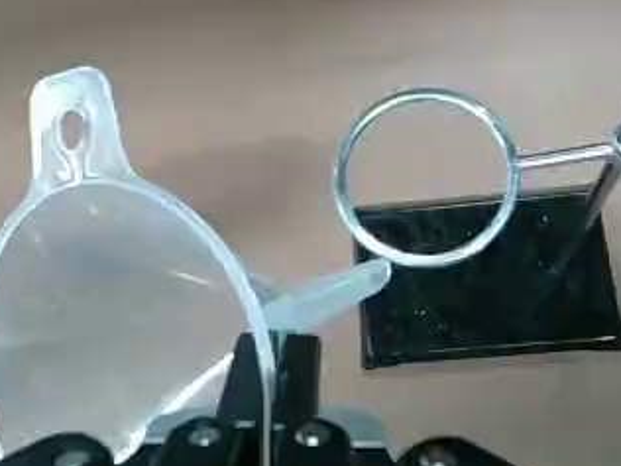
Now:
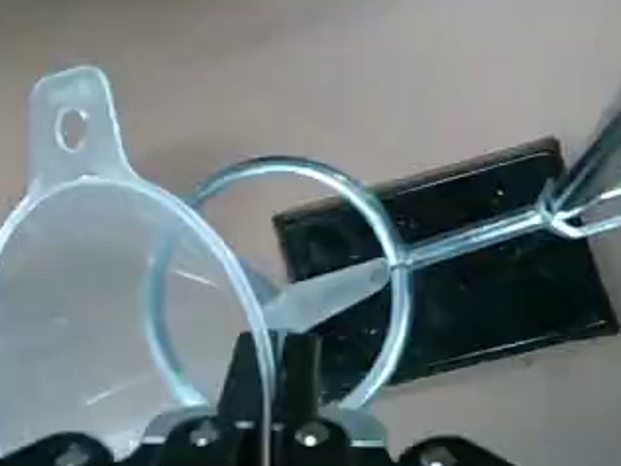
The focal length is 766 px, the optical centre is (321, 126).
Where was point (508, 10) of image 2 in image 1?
[571, 77]
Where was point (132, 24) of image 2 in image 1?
[260, 35]
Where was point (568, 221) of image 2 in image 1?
out of view
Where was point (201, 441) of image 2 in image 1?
on the gripper
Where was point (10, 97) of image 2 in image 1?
[148, 75]
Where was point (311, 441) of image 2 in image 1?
on the gripper
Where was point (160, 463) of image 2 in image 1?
on the gripper
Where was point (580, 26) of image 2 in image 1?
out of view
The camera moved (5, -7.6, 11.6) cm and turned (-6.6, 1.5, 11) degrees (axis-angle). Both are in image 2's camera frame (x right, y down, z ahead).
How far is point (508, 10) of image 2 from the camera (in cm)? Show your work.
Match in image 1: (571, 77)
Lens distortion: small
Without the rotation = (571, 77) rotated by (6.6, -1.5, -11) degrees = (531, -57)
Shift in y = -57 - 10 = -67 px
Pixels from centre = -57 - 126 = -183 px
Depth = (focal length * move down - pixels from centre * move ahead) / shift = (766 * (-7.6) - (-183) * 11.6) / (-67) = (-5821.6 - (-2122.8)) / (-67) = -3698.8 / (-67) = 55.2 cm
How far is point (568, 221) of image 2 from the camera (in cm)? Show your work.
Match in image 1: out of view, so can't triangulate
Depth ~ 20.9 cm
